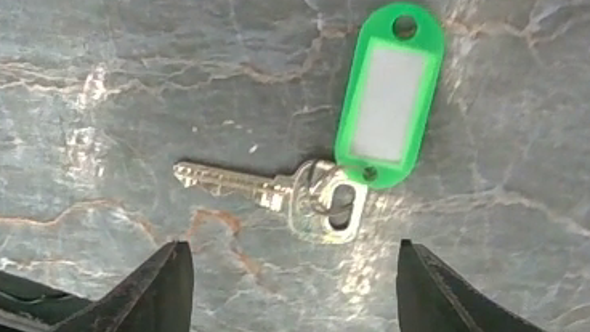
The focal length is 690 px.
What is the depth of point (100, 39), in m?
0.181
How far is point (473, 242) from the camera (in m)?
0.195
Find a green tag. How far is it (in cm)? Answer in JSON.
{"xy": [398, 53], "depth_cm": 17.1}
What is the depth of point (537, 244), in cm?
19.4
